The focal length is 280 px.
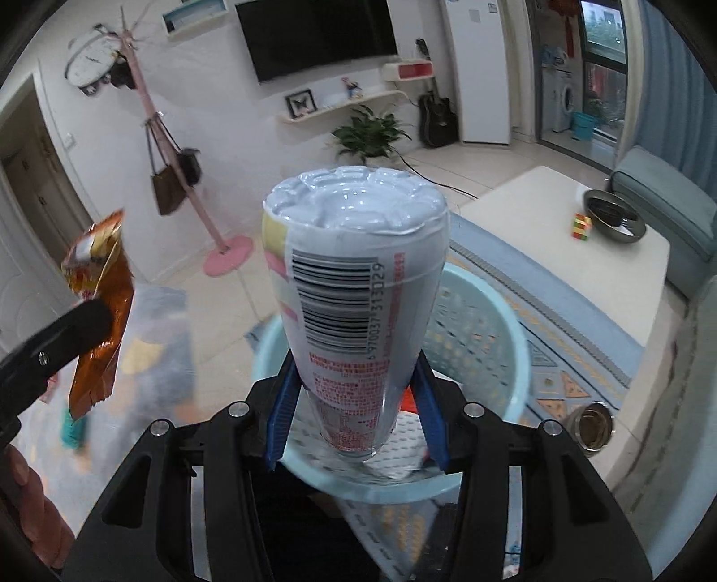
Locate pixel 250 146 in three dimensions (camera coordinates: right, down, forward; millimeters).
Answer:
(-691, -932, 1502)

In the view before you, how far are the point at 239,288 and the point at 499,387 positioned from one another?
1.39m

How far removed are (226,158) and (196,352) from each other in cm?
118.5

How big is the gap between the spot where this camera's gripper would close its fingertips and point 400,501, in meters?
0.12

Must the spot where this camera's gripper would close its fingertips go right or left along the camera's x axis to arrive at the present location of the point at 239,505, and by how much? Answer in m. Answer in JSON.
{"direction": "left", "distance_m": 0.026}

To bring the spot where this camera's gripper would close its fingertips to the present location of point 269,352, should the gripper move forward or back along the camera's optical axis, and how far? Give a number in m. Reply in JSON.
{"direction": "forward", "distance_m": 0.147}

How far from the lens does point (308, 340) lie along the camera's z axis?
0.08 meters

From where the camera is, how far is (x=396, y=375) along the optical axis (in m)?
0.09

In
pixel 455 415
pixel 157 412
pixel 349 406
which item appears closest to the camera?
pixel 455 415

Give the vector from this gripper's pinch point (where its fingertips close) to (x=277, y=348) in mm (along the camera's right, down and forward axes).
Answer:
(-88, 25, 157)

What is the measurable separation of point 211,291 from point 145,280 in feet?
2.33

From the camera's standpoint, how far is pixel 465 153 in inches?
78.39

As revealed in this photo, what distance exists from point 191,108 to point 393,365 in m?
1.83

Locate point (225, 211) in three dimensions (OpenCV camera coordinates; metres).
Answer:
(-0.897, -0.541, 1.659)

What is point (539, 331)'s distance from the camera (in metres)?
0.47

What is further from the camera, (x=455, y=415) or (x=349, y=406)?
(x=349, y=406)

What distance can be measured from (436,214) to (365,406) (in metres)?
0.07

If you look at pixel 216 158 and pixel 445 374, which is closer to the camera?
pixel 445 374

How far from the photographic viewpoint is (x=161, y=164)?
1.14 meters

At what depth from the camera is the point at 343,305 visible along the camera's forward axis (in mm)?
64

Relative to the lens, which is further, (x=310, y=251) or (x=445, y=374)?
(x=445, y=374)

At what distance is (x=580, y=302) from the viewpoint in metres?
0.48

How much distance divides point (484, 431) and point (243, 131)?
1872 millimetres

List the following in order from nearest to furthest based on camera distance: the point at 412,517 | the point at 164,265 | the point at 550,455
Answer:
1. the point at 550,455
2. the point at 412,517
3. the point at 164,265

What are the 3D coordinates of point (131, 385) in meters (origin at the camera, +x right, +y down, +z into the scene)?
(-0.204, 0.085, 0.175)

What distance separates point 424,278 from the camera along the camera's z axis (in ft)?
0.21

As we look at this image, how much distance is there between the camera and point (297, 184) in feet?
0.23
